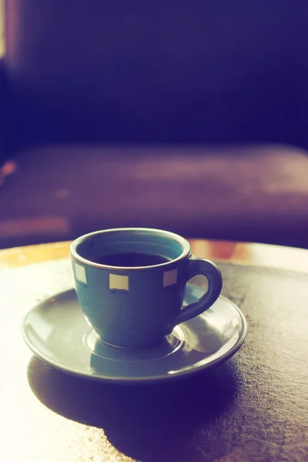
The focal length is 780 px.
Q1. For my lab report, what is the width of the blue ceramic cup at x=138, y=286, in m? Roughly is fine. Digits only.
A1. 0.08

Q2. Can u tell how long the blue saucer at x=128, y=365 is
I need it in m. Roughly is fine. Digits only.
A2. 0.14

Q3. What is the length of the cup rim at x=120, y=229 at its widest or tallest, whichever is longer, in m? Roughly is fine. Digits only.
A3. 0.08

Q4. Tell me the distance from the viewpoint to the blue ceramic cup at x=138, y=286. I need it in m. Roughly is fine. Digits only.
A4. 0.49

